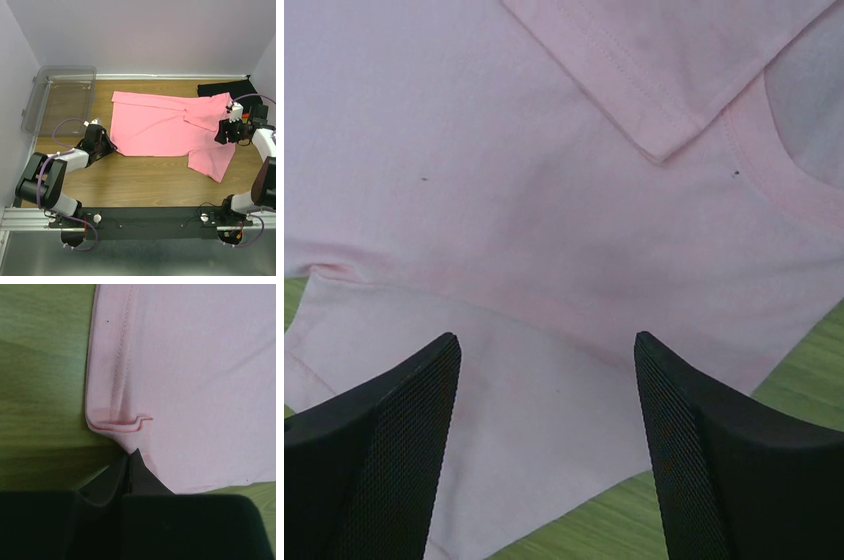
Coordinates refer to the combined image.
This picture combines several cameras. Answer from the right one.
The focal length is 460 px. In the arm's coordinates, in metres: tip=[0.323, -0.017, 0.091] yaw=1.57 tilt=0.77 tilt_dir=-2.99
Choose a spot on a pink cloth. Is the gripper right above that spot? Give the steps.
Pink cloth: pixel (477, 175)
Where the gripper would land: (573, 305)
Offset right in the image ≈ -0.045 m
Offset up in the image ≈ 0.062 m
Image right, in the arm's axes = (cos(yaw), sin(yaw)) = (cos(1.57), sin(1.57)) = (0.001, 1.000)
Image up, in the arm's axes = (-sin(yaw), cos(yaw)) = (-1.000, 0.001)
Move = offset right × image right + offset up × image up = -0.045 × (0.001, 1.000) + 0.062 × (-1.000, 0.001) = (-0.062, -0.045) m
New position = tip + move = (0.323, -0.017) + (-0.062, -0.045) = (0.261, -0.062) m
Distance to move = √((-0.062)² + (-0.045)²) = 0.077 m
Lined up (within 0.02 m)? 0.077 ≥ 0.02, so no
